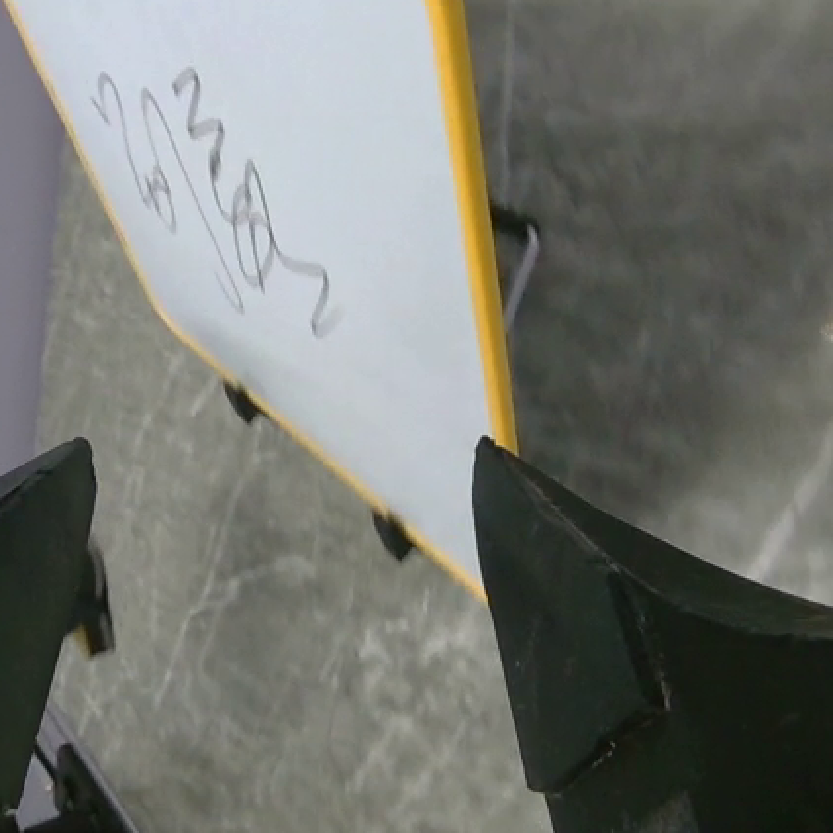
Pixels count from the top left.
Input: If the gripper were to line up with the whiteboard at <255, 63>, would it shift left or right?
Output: left
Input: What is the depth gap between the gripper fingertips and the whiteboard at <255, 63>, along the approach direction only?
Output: 138mm
